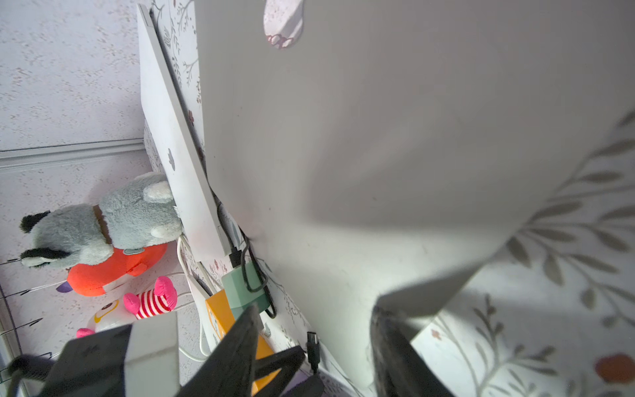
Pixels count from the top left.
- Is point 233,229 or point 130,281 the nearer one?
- The closer one is point 233,229.
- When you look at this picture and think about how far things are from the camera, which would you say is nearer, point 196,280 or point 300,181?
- Point 300,181 is the nearer one.
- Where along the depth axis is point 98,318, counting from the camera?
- Approximately 50.6 centimetres.
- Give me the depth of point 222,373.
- 6.2 centimetres from the camera.
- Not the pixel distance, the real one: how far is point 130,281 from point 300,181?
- The distance is about 70.4 centimetres.
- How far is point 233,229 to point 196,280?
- I get 37.2 centimetres.
